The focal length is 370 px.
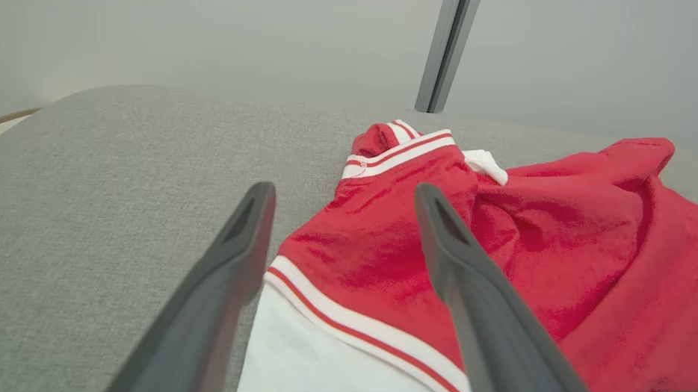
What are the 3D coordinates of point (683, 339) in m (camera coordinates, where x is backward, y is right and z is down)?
(-0.219, 0.205, 0.088)

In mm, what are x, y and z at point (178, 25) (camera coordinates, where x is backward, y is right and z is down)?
(-669, -321, -320)

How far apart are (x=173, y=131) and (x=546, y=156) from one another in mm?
384

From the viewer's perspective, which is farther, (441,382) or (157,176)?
(157,176)

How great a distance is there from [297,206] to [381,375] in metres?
0.13

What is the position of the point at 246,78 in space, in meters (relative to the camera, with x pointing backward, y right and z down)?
(-0.733, -0.207, -0.238)

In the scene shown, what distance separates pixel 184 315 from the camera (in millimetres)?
67

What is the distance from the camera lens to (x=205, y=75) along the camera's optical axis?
729mm

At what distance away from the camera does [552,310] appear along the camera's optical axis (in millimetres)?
225

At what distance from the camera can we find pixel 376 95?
752mm

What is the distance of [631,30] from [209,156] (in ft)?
2.59

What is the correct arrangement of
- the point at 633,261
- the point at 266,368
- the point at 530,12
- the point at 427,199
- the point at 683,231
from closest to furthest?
the point at 427,199, the point at 266,368, the point at 633,261, the point at 683,231, the point at 530,12

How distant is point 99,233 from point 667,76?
97.5 cm

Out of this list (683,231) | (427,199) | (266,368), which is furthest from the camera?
(683,231)

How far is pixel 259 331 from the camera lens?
194 mm

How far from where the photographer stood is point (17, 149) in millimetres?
314

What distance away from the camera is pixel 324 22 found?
2.174 ft

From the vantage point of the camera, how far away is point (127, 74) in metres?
0.73

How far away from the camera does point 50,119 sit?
366 mm

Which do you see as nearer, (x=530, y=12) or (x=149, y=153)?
(x=149, y=153)

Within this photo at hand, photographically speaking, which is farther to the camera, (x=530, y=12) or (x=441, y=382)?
(x=530, y=12)

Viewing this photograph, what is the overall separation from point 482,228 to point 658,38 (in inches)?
28.84

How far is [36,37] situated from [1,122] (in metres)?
0.20
